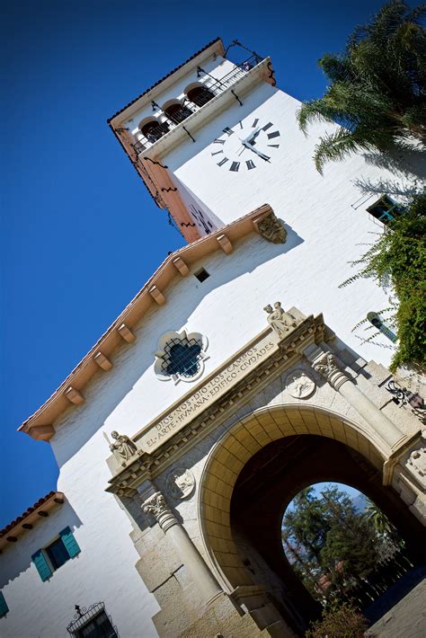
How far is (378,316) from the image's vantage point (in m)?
11.6

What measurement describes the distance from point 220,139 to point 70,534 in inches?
618

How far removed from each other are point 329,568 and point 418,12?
1496 inches

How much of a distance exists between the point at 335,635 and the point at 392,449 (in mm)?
3880

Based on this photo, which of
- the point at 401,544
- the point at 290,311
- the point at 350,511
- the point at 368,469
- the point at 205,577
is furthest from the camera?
the point at 350,511

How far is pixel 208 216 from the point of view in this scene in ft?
59.9

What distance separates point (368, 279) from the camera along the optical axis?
12164 millimetres

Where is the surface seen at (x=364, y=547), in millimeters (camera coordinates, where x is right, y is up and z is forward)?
(12298, -18575, 35531)

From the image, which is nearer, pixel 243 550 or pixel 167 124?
pixel 243 550

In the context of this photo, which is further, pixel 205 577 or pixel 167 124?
pixel 167 124

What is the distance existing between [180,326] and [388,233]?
6760mm

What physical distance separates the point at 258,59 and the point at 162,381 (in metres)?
15.7

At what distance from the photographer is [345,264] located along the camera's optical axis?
12688 mm

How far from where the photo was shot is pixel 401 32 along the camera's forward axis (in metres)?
12.0

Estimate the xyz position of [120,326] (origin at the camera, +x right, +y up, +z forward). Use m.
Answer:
(-3.04, -0.25, 14.45)

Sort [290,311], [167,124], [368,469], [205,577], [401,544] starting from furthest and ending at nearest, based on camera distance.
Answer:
[401,544] > [167,124] > [368,469] > [290,311] > [205,577]

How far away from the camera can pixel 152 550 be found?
10602 mm

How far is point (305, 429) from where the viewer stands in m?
12.0

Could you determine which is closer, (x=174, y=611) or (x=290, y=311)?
(x=174, y=611)

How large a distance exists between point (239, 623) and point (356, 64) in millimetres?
15126

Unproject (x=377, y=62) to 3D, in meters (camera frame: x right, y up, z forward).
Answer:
(4.86, 7.57, 12.91)

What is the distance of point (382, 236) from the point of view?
1252 cm

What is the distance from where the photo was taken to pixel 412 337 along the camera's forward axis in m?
10.2
